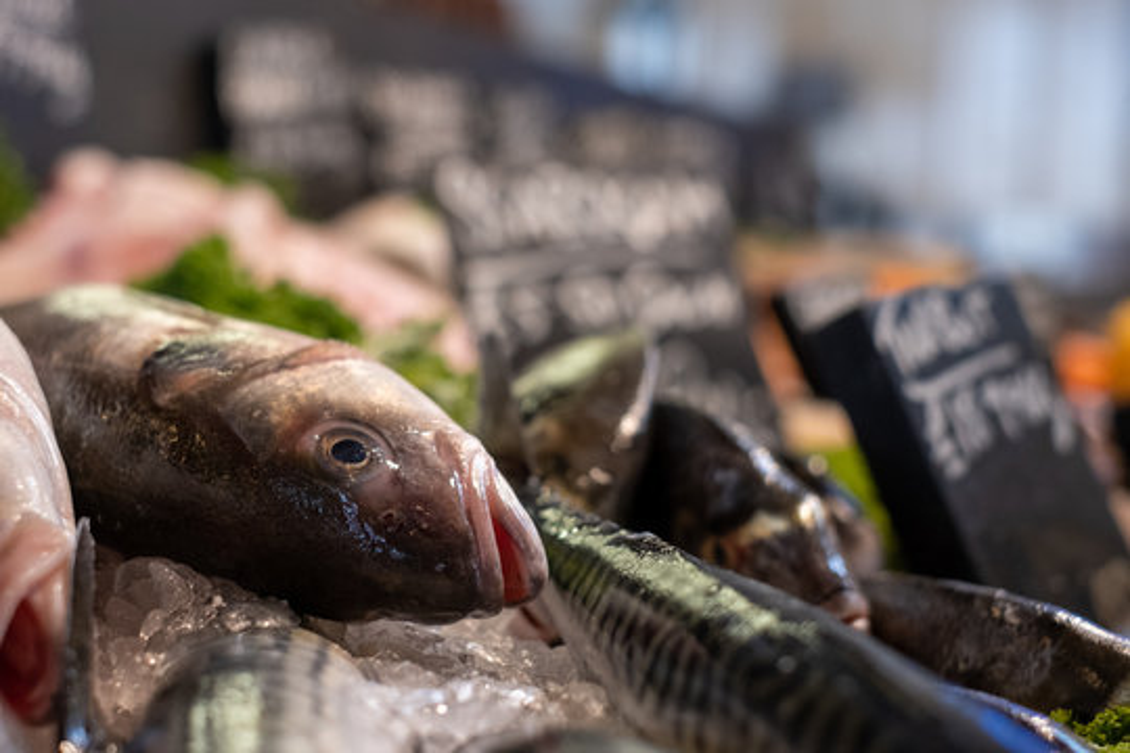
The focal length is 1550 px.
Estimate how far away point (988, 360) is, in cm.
62.8
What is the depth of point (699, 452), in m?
0.512
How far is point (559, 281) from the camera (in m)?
0.766
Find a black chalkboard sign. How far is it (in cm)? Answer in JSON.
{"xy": [605, 268], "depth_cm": 80.0}
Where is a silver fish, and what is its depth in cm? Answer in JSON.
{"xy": [741, 511], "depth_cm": 49.3}
